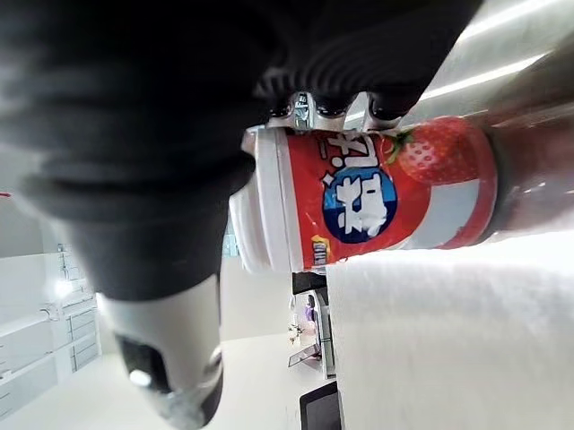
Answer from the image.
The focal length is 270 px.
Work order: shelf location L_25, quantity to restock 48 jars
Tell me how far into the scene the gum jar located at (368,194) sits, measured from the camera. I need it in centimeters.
Roughly 9.6 cm.
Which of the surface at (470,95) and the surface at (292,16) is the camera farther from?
The surface at (470,95).
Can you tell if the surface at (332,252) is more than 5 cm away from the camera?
Yes.
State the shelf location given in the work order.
L_25
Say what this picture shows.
A close-up, sideways view of a black gripper beside a white-lidded container with a red label in a bright room.
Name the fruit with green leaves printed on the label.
A strawberry
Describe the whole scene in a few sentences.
A black robotic gripper with ribbed parts is close to the camera, next to a small container with a white lid and a colorful label. The container lies against a shiny surface, and the view appears turned on its side. Behind it is a bright indoor room with pale walls and some items in the distance.
